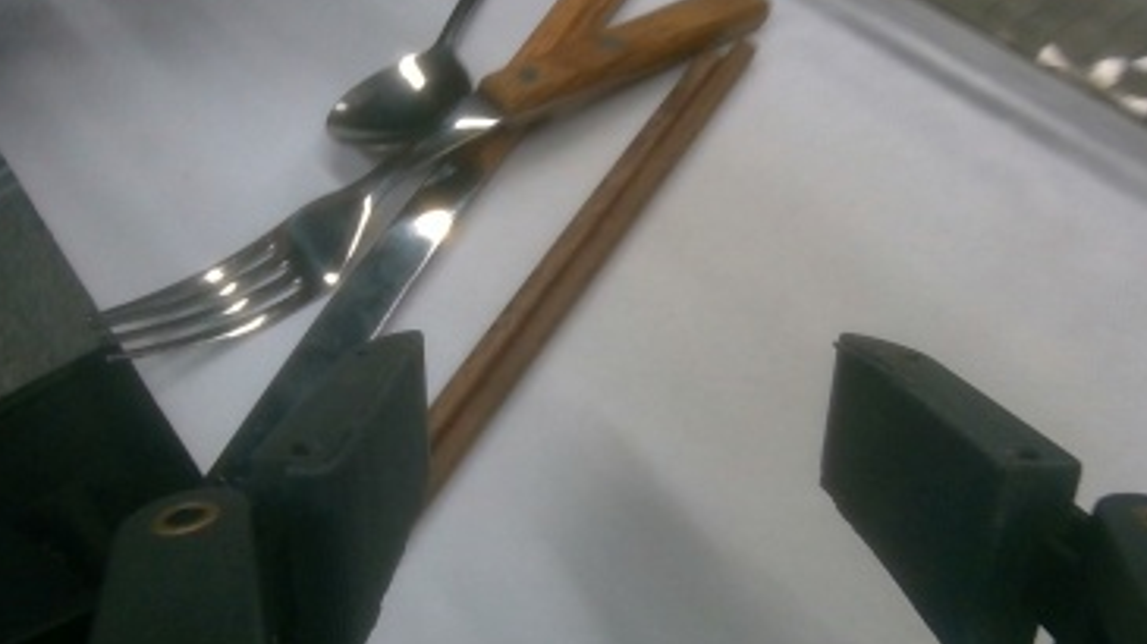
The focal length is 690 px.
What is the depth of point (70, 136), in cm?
19.0
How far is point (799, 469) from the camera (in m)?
0.14
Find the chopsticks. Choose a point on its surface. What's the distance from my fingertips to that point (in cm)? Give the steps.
Where the fingertips would meet: at (618, 369), depth ≈ 11.2 cm
Chopsticks: at (592, 237), depth ≈ 17.0 cm
Forward = object depth - fingertip depth = 17.0 - 11.2 = 5.8 cm
Right of the fingertips ≈ -0.2 cm
Down from the fingertips ≈ -3.0 cm
Straight-line distance = √(forward² + right² + down²) = √(5.8² + (-0.2)² + (-3.0)²) = 6.5 cm
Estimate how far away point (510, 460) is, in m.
0.14
